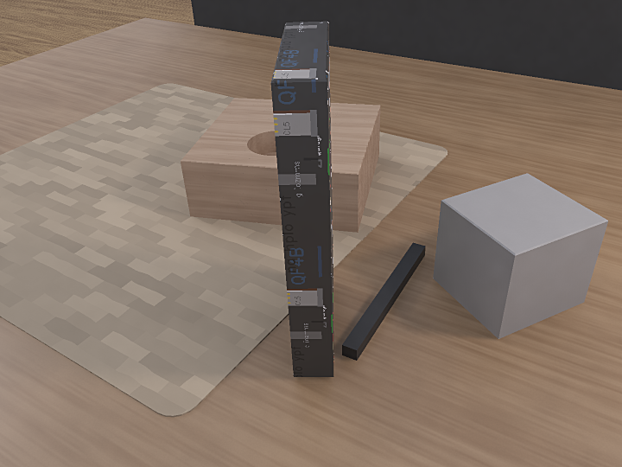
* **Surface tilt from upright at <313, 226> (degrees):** 0
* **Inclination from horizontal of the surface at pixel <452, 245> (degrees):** 90
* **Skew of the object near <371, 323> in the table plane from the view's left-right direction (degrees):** 61
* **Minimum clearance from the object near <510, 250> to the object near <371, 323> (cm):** 1.5
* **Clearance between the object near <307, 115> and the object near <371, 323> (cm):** 0.5
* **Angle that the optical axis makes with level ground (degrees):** 35
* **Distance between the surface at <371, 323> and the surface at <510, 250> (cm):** 9.7
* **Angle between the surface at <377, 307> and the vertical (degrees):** 90
